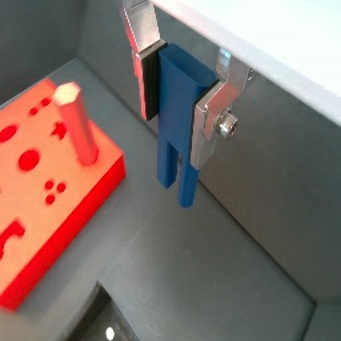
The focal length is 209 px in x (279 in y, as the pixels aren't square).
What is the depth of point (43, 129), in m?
0.371
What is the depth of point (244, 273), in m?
0.323
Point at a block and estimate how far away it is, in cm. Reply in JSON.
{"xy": [173, 132], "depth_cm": 14.6}
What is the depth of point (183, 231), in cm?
35.0
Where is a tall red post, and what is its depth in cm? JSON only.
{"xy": [79, 121], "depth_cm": 28.3}
